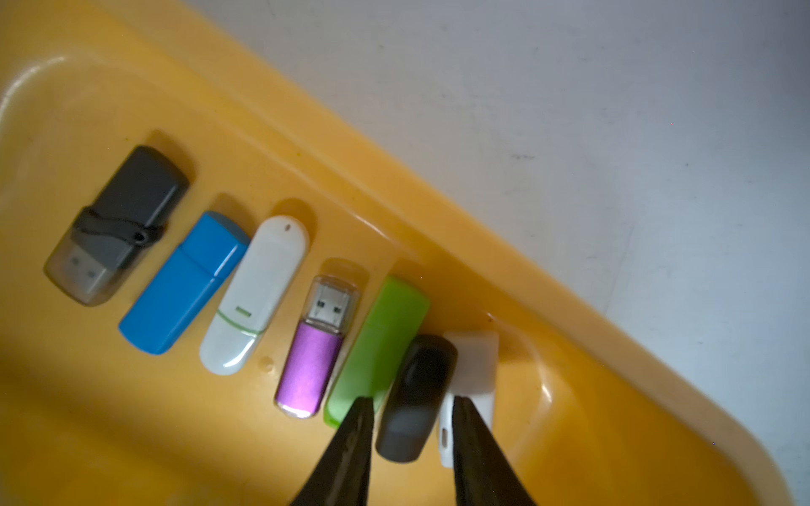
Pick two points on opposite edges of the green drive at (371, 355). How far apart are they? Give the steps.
Actual span ≈ 1.8 cm
Opposite edges: (352, 346), (397, 369)
Span in the image = sqrt((397 - 352)^2 + (369 - 346)^2) = 51 px
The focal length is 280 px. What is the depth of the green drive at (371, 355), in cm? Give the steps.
Distance = focal length * actual span / span in the image = 280 * 1.8 / 51 = 9.9 cm
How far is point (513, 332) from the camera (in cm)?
11.2
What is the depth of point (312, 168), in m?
0.10
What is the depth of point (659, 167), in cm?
10.3
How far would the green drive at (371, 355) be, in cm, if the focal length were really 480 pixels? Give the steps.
Distance = focal length * actual span / span in the image = 480 * 1.8 / 51 = 16.9 cm
